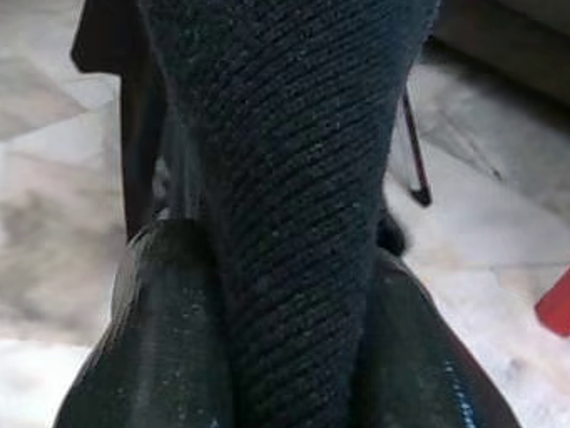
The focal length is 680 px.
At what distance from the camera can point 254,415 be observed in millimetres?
60

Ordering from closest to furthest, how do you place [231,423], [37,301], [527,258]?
[231,423], [37,301], [527,258]

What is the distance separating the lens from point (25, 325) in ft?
2.85

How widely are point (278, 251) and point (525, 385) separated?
954mm

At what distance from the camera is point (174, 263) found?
0.07 meters

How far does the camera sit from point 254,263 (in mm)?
63

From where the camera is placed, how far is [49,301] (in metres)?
0.90

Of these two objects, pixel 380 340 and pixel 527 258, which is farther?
pixel 527 258

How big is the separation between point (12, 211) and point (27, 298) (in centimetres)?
16.8

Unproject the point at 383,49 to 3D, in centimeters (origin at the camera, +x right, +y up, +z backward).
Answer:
(1.0, 1.7, -7.0)

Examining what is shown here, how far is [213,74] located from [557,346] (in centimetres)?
101.1

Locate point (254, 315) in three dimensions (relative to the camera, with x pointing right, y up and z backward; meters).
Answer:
(-0.003, -0.009, -0.062)

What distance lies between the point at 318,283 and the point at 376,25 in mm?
27

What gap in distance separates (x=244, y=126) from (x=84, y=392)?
0.03 meters

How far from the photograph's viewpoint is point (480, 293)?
1.02 m

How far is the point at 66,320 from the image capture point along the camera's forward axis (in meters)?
0.88

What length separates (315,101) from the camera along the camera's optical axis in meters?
0.07

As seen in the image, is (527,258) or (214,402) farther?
(527,258)

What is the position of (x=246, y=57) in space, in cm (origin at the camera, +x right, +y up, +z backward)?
(-0.4, 1.5, -6.7)

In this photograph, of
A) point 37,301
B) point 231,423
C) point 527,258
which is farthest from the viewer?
point 527,258

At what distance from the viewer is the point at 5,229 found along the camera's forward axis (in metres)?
0.97

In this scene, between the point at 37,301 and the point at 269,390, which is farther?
the point at 37,301

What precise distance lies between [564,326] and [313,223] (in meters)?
1.01
